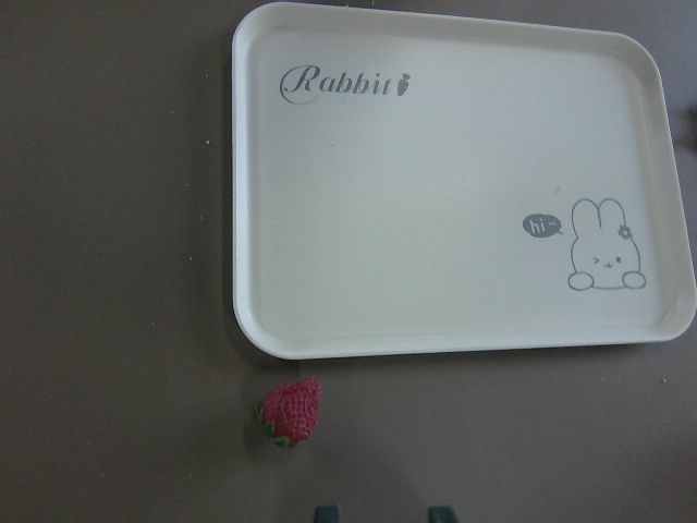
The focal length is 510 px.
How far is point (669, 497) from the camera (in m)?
0.323
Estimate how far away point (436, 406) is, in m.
0.306
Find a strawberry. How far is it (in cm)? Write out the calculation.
Location: (289, 409)
Edges: (264, 427), (320, 399)
Size in the image = √((320 − 264)² + (427 − 399)²) = 63 px
Real size ≈ 3.5 cm
Distance = focal length × real size ÷ size in the image = 510 × 3.5 ÷ 63 = 28.3 cm
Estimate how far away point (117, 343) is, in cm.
27.8
